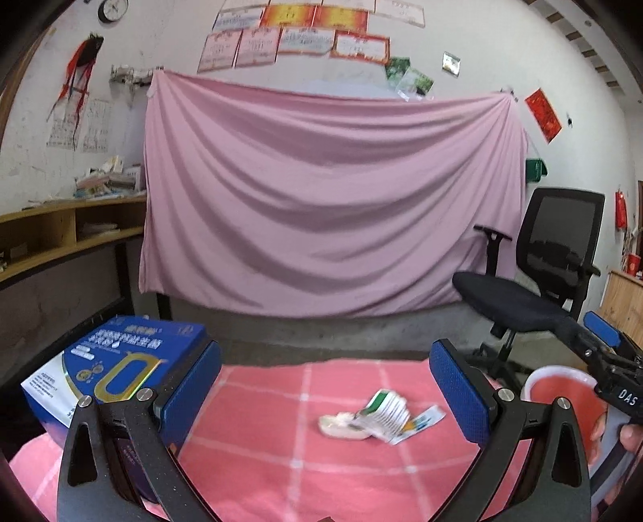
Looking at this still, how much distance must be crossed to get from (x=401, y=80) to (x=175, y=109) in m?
1.011

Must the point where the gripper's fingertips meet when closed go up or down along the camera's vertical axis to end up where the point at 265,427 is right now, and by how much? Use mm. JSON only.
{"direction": "down", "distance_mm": 113}

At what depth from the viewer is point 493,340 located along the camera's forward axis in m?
1.188

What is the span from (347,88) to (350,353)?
1.228 meters

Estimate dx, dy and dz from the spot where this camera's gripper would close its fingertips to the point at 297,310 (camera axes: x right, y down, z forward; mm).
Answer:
(-101, 128, 880)

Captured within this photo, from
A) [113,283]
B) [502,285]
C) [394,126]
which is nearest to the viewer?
[502,285]

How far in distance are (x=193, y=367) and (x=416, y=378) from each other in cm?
30.7

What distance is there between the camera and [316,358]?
1.102 m

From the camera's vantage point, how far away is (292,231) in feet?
3.101

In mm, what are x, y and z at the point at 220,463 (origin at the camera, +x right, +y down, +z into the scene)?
(-83, 156, 142)

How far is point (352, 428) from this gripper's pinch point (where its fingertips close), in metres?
0.137

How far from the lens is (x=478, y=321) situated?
3.826 ft

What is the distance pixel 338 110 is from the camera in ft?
2.735

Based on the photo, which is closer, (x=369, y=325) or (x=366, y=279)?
(x=366, y=279)

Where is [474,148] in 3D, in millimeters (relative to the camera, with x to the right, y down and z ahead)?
(704, -570, 882)

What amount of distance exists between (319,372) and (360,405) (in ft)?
0.253

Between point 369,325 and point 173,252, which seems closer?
point 173,252

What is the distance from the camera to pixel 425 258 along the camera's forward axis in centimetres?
98.2

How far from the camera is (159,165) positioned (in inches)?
31.13

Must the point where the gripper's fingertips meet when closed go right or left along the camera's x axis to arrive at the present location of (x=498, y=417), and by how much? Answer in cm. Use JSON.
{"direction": "right", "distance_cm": 5.6}

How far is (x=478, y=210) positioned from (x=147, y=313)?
68.47 inches

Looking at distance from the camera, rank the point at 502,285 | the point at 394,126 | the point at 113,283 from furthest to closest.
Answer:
the point at 113,283, the point at 394,126, the point at 502,285

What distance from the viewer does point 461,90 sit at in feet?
2.750

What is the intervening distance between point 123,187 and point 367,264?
1089mm

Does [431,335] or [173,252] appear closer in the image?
[173,252]

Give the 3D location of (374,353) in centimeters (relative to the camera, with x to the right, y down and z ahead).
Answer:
(25.8, 41.0, 116.5)

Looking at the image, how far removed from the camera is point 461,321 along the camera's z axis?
115.8cm
